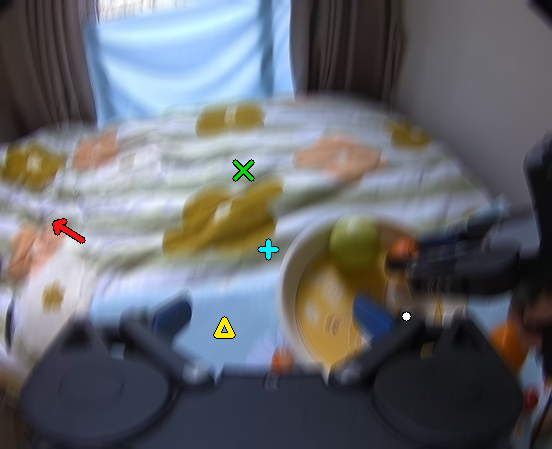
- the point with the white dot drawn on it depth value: 9.2 centimeters
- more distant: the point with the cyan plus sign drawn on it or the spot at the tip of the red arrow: the spot at the tip of the red arrow
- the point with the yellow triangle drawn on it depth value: 24.1 centimeters
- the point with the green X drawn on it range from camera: 71.9 centimeters
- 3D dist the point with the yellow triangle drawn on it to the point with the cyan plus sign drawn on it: 29.5 centimeters
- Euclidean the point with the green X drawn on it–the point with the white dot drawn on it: 68.3 centimeters
